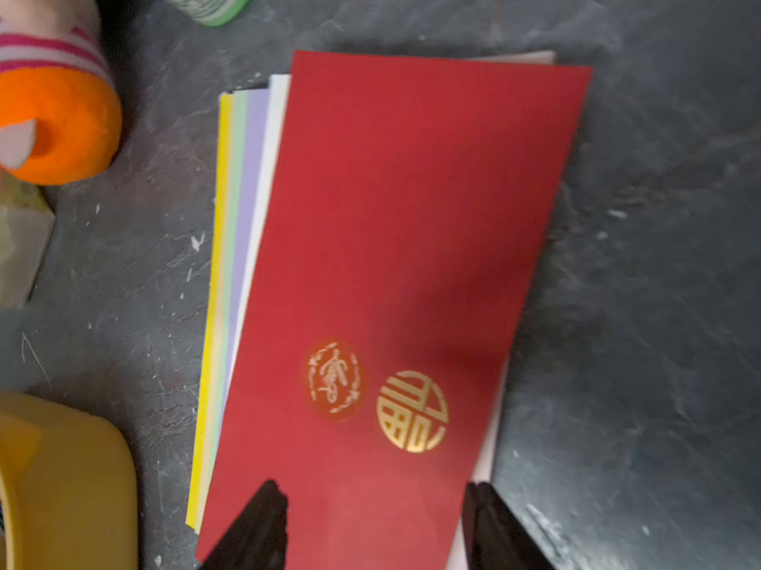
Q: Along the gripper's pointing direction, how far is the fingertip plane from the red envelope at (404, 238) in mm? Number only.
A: 64
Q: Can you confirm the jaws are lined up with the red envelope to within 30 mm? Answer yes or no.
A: no
